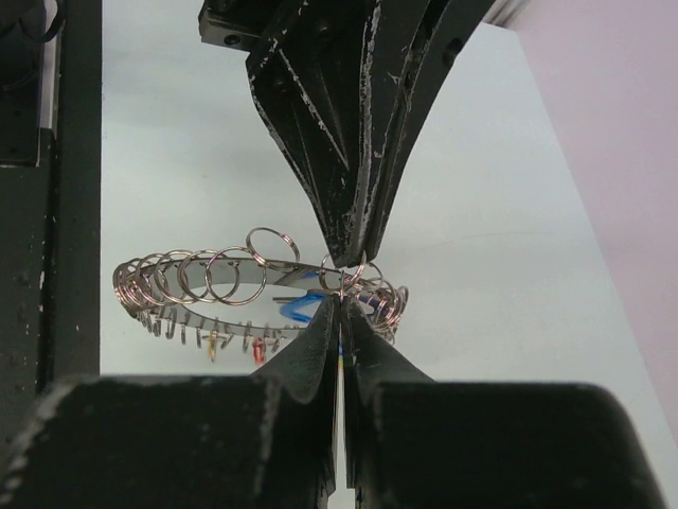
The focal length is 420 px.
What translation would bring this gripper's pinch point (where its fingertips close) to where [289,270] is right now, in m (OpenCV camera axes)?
(-0.022, -0.011, 0.029)

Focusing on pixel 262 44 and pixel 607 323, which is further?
pixel 607 323

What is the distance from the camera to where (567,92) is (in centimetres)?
70.8

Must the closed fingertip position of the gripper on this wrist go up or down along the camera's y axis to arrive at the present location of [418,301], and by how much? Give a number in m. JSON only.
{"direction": "down", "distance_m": 0.036}

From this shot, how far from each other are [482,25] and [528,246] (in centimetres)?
44.2

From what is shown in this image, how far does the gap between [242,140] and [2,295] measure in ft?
0.884

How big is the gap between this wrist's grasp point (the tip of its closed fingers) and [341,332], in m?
0.040

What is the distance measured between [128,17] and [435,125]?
419 millimetres

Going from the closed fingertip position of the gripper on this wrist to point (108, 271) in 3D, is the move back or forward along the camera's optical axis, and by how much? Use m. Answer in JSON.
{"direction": "forward", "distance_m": 0.223}

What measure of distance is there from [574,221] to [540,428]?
2.401ft

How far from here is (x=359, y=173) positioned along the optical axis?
0.469 feet

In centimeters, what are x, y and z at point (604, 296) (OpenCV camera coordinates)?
(40.0, 6.0, 63.0)

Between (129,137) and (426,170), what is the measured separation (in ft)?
1.209

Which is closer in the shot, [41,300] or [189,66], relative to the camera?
[41,300]

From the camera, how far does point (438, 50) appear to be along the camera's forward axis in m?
0.133

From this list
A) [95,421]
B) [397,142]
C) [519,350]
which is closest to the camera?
[95,421]

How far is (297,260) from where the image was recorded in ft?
1.438

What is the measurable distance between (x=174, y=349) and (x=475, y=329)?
347 millimetres

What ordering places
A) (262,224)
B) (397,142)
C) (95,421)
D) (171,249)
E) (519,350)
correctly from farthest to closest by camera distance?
(519,350) > (262,224) > (171,249) > (397,142) > (95,421)

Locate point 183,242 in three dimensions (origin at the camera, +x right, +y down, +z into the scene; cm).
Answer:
(-15.8, -1.5, 40.7)

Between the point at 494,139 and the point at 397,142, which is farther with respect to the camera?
the point at 494,139

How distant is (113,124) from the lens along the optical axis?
0.420 meters

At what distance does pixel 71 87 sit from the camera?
418mm

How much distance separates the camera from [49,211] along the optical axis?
0.369 metres

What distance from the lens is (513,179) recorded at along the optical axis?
2.111 feet

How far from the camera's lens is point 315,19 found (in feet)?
0.450

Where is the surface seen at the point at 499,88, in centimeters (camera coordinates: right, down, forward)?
(27.0, -29.2, 71.3)
